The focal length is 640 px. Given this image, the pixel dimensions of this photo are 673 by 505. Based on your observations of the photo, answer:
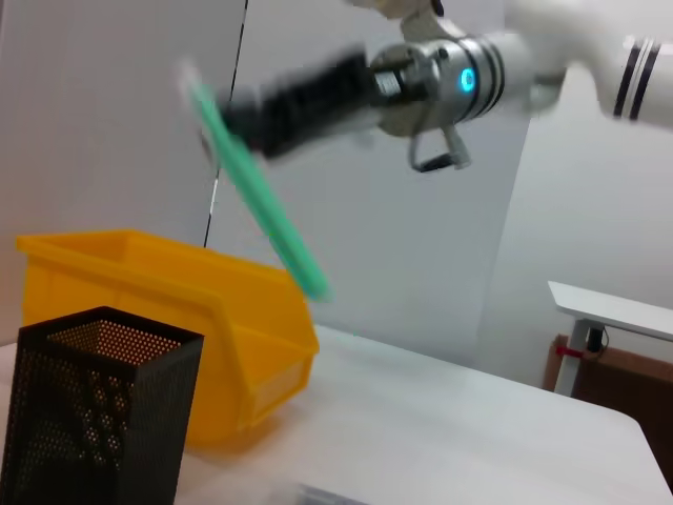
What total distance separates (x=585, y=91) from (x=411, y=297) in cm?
189.7

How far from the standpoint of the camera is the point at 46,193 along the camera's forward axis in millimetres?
618

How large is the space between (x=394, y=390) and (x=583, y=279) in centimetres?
201.4

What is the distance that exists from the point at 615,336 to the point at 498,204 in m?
2.081

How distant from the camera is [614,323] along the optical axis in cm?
182.8

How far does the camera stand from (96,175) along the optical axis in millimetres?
676

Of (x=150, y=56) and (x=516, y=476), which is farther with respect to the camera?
(x=150, y=56)

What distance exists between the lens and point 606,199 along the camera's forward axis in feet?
7.955

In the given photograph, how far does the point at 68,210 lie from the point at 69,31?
17.3 centimetres

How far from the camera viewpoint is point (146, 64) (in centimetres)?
71.0

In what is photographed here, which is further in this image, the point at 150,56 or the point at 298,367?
the point at 150,56

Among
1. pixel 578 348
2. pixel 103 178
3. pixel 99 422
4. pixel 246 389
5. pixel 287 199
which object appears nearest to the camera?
pixel 99 422

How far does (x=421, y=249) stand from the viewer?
2.762 ft

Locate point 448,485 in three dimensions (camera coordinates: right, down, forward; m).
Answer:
(0.092, 0.179, 0.501)

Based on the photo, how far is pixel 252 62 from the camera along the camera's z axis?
2.859 ft

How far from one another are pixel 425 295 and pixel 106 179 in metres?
0.420

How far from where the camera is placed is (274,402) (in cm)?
50.6

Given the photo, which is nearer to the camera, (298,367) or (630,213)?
(298,367)

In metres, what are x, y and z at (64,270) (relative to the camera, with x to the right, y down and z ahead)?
(-0.201, 0.012, 0.489)

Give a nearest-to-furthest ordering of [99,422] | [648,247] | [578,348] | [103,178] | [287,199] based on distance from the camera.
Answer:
[99,422]
[103,178]
[287,199]
[578,348]
[648,247]

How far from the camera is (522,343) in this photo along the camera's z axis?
8.517ft

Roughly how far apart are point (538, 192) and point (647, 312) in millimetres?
652

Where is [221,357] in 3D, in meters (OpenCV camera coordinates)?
(-0.075, 0.071, 0.445)
